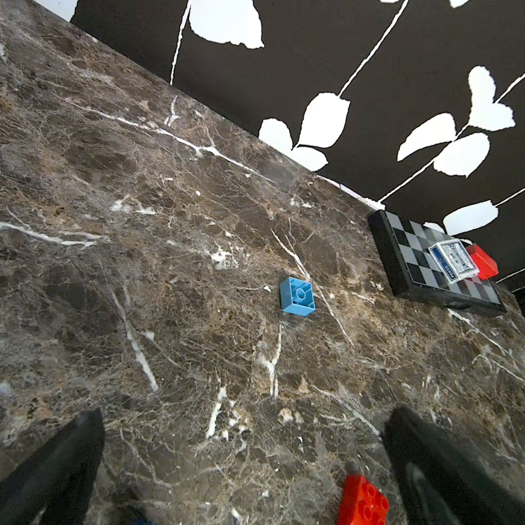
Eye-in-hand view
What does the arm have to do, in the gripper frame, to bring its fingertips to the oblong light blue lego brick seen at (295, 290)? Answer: right 2.5in; down 3.7in; forward 8.5in
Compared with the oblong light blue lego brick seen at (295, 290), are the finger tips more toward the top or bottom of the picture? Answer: bottom
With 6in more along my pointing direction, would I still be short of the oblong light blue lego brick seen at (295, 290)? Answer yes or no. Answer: yes
